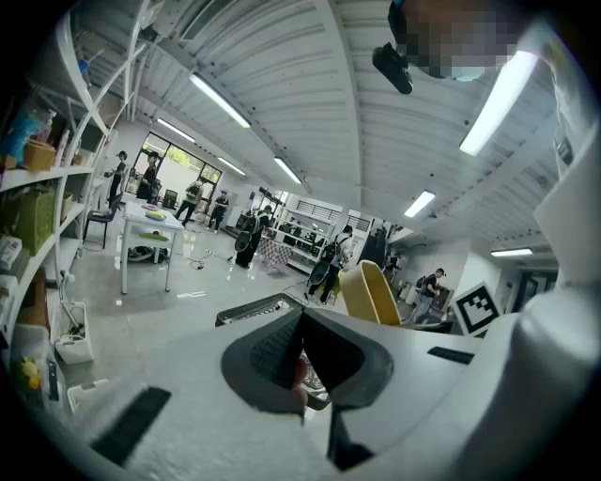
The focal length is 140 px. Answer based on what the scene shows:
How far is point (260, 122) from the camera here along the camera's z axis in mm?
2190

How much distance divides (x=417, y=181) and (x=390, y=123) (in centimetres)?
137.0

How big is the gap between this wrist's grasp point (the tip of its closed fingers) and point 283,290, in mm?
2759

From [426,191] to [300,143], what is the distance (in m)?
2.440

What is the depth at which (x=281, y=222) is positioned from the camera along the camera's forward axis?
5.274 meters

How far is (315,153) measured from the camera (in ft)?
8.889

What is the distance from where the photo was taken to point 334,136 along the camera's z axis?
6.621 ft

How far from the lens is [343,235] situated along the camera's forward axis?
8.989 feet

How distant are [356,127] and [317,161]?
1588 mm

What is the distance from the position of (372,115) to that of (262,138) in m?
2.110

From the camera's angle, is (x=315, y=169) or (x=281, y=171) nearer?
(x=315, y=169)

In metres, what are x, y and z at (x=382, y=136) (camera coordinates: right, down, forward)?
(1.151, -1.450, 1.583)

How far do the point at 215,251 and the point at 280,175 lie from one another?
3259 millimetres

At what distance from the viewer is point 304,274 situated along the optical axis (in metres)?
4.446

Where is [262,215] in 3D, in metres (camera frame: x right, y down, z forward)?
(-0.769, -0.468, 2.742)

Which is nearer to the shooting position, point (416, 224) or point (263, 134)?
point (263, 134)

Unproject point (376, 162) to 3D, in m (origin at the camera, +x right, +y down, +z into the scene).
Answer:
(1.361, -1.386, 2.222)

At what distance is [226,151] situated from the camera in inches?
140.43

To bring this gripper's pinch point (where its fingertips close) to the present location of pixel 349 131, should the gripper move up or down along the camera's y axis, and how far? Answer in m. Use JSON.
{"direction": "up", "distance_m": 1.672}

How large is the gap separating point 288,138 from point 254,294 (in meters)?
2.970

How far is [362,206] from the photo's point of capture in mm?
4439

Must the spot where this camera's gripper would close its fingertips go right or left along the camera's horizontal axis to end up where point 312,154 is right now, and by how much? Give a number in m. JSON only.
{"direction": "right", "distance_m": 0.232}

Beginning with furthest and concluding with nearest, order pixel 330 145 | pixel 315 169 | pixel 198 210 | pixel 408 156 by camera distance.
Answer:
pixel 198 210 → pixel 315 169 → pixel 330 145 → pixel 408 156

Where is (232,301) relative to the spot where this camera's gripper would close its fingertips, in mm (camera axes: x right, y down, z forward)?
(-938, 788, 1613)

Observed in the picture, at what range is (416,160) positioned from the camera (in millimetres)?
1650

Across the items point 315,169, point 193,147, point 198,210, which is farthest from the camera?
point 198,210
